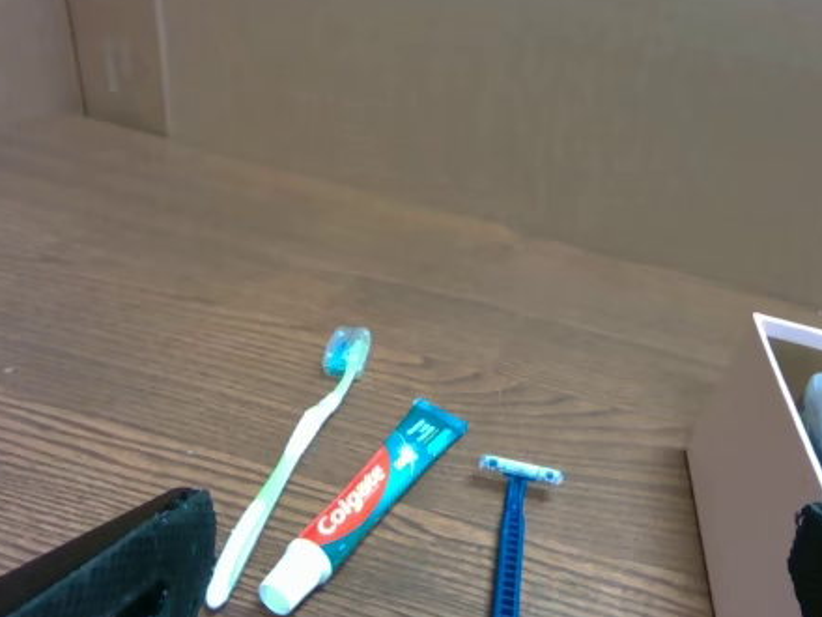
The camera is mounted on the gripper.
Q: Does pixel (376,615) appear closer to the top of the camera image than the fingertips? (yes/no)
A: No.
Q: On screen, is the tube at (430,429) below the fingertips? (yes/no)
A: No.
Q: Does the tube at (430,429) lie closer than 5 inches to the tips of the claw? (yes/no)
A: No.
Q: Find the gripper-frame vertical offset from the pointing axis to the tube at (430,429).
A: Down by 5.3 inches.
